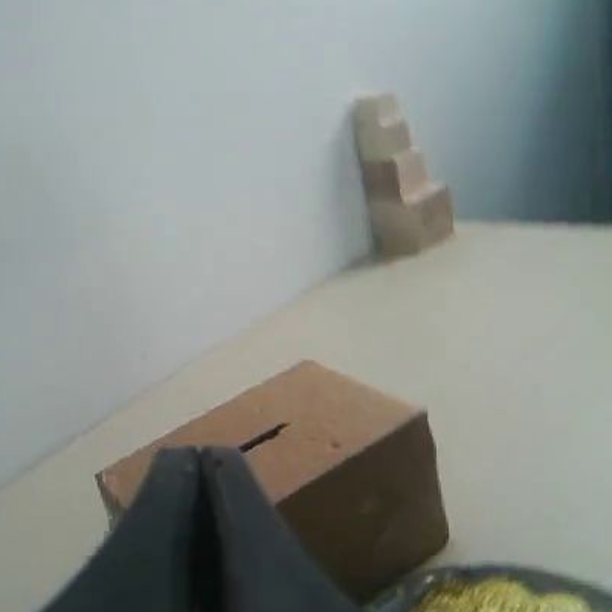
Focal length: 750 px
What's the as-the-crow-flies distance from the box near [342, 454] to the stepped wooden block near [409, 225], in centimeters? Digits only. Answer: 64.2
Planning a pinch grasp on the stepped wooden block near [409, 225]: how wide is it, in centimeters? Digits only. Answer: 7.6
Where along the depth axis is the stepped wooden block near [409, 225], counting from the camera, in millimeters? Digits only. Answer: 1045
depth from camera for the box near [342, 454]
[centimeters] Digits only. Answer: 47.0
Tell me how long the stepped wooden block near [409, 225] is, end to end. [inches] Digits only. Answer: 4.6
